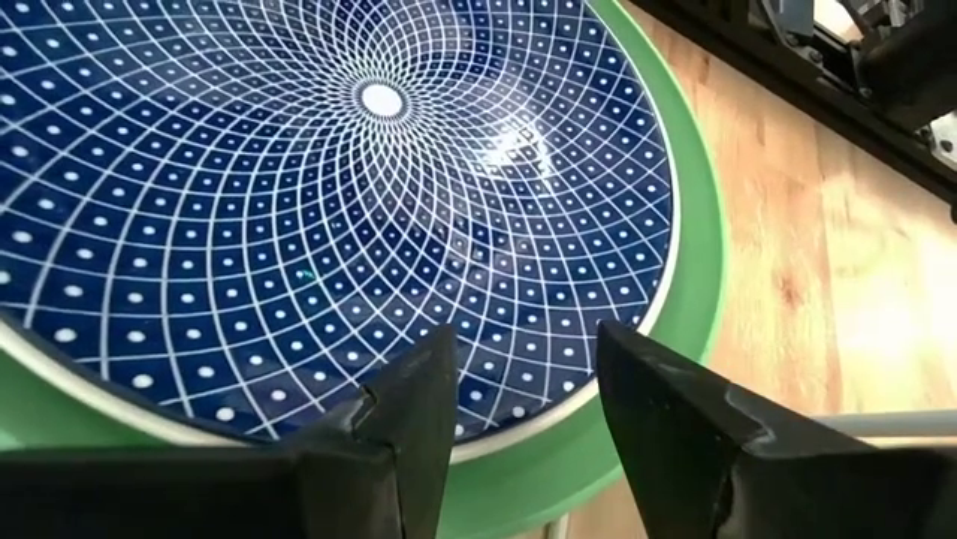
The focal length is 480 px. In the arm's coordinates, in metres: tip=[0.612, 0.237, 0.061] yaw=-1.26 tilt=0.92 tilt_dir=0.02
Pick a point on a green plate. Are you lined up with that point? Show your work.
Green plate: pixel (519, 493)
Spot straight below the gripper: (484, 381)
Offset right in the image: about 0.008 m
Offset up in the image: about -0.027 m
Image right, in the arm's axes = (cos(yaw), sin(yaw)) = (cos(-1.26), sin(-1.26)) = (0.306, -0.952)
Image up, in the arm's axes = (-sin(yaw), cos(yaw)) = (0.952, 0.306)
Move = offset right * image right + offset up * image up = 0.008 * (0.306, -0.952) + (-0.027) * (0.952, 0.306) = (-0.023, -0.016) m
Target = tip + move = (0.612, 0.237) + (-0.023, -0.016) = (0.589, 0.221) m
Length of the move = sqrt((-0.023)^2 + (-0.016)^2) = 0.028 m
Lined up (within 0.02 m)? 0.028 >= 0.02, so no
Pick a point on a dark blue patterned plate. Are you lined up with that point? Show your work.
Dark blue patterned plate: pixel (320, 177)
Spot straight below the gripper: (484, 381)
Offset right in the image: about -0.052 m
Offset up in the image: about 0.059 m
Image right, in the arm's axes = (cos(yaw), sin(yaw)) = (cos(-1.26), sin(-1.26)) = (0.306, -0.952)
Image up, in the arm's axes = (-sin(yaw), cos(yaw)) = (0.952, 0.306)
Move = offset right * image right + offset up * image up = -0.052 * (0.306, -0.952) + 0.059 * (0.952, 0.306) = (0.040, 0.068) m
Target = tip + move = (0.612, 0.237) + (0.040, 0.068) = (0.652, 0.305) m
Length of the move = sqrt(0.040^2 + 0.068^2) = 0.079 m
Lined up (within 0.02 m)? 0.079 >= 0.02, so no
